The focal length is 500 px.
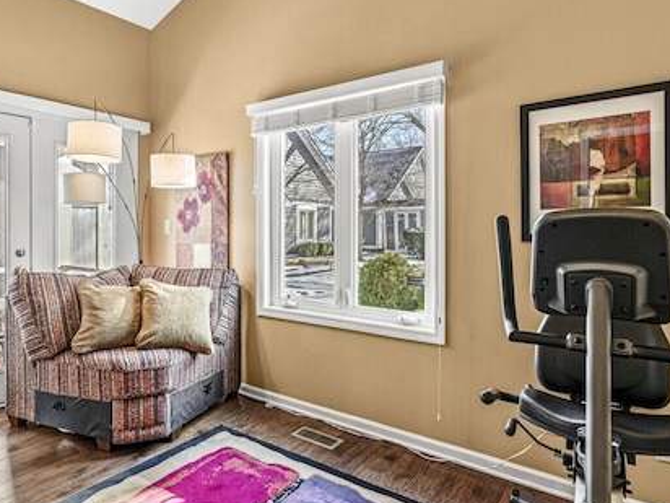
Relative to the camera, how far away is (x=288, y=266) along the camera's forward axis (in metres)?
3.52

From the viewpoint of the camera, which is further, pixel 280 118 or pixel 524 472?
pixel 280 118

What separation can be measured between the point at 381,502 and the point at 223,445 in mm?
931

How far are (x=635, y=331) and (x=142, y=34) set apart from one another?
3.95 m

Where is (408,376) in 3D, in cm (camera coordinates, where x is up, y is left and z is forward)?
(-71, -40, 296)

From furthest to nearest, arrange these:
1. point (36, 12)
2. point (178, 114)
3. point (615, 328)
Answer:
point (178, 114) > point (36, 12) > point (615, 328)

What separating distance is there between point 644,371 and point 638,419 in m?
0.21

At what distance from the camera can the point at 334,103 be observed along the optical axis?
3.10 meters

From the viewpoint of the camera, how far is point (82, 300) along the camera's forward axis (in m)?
2.91

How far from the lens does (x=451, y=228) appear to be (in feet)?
9.23

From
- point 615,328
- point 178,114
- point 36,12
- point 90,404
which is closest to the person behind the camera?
point 615,328

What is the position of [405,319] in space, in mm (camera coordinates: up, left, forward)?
(-394, -391, 3026)

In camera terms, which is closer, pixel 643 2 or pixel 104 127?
pixel 643 2

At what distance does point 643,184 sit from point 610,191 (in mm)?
116

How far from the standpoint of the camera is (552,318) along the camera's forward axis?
7.16 ft

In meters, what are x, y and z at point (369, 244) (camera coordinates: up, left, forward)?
(0.04, -0.20, 3.18)

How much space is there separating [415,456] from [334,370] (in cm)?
68

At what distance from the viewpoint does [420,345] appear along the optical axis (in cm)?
292

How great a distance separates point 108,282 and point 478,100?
2585 mm

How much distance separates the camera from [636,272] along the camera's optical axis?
4.72 feet

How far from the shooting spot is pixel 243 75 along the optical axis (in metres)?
3.51

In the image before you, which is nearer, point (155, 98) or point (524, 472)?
point (524, 472)

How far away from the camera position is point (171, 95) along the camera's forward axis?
3936 mm
